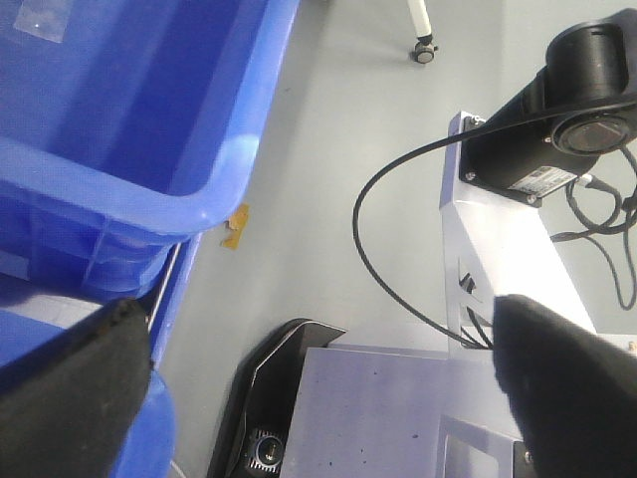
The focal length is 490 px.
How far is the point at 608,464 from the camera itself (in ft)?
0.268

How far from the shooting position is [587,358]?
3.37 inches

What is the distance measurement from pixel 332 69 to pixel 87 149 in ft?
3.882

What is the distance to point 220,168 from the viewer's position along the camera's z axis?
190 millimetres

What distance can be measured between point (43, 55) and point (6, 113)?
0.164ft

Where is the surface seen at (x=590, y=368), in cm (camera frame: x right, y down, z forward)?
(4.6, 2.6, 8.5)

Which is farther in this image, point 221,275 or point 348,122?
point 348,122

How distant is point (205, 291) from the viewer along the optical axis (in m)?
1.070

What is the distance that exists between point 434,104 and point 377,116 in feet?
0.728

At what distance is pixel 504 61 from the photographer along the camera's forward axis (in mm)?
1721

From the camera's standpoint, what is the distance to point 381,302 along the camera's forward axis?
4.039 feet

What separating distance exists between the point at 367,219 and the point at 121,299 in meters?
1.193

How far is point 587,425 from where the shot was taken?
0.086m

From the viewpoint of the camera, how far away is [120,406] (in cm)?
9.2

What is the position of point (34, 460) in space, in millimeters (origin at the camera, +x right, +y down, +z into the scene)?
(-40, 34, 69)

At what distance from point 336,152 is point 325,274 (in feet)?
1.123

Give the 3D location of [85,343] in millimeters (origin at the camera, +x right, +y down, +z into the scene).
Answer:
(-38, 20, 81)

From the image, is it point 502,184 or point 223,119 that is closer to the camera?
point 223,119

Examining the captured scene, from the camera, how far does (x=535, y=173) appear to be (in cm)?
44.5

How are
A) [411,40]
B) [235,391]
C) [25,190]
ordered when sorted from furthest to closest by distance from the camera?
[411,40] > [235,391] > [25,190]

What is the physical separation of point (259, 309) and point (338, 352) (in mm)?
322

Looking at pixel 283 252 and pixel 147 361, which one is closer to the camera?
pixel 147 361

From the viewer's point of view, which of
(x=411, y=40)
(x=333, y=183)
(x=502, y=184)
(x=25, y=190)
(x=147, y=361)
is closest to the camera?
(x=147, y=361)
